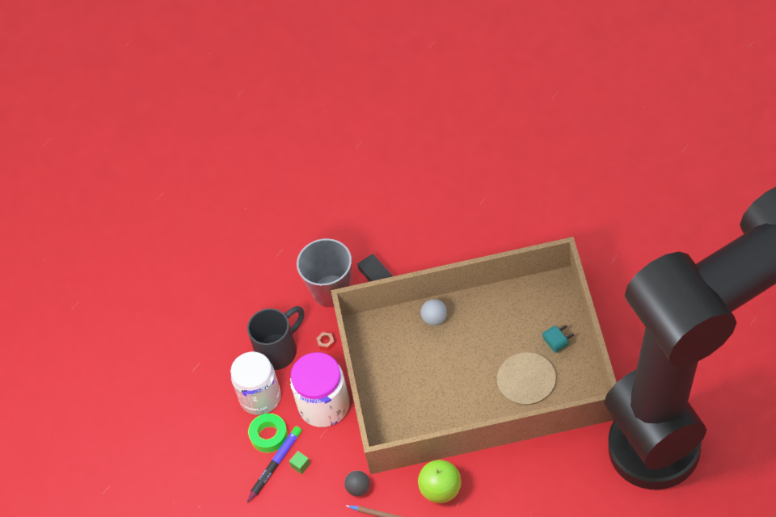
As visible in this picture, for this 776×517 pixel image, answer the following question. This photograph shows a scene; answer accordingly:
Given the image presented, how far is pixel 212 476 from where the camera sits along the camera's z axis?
3046 millimetres

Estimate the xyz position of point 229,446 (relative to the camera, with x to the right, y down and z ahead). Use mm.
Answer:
(-252, 298, 3071)

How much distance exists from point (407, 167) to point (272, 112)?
10.87 inches

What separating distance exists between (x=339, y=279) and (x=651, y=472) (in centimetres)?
58.4

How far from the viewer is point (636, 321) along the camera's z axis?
3113 millimetres

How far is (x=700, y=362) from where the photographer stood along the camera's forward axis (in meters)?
3.06

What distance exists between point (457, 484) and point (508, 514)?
91mm

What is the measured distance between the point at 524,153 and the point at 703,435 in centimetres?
65.9

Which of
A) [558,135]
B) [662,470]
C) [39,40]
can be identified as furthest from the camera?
[39,40]

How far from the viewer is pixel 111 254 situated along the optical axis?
10.802ft

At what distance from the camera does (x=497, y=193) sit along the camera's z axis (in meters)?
3.27

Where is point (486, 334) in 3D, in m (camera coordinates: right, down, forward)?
(0.158, 0.123, 3.126)

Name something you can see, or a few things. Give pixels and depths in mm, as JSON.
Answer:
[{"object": "nut", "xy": [324, 337], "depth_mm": 3151}]

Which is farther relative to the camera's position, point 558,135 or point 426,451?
point 558,135

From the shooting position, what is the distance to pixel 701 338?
103.51 inches

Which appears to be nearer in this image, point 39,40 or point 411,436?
point 411,436

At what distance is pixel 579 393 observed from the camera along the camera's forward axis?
3.05m

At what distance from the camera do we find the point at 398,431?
3.05m
